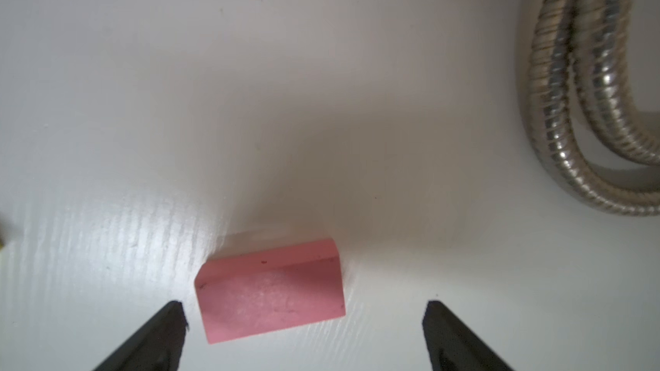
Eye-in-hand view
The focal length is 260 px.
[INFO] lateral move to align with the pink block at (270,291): Left: 1.2 cm
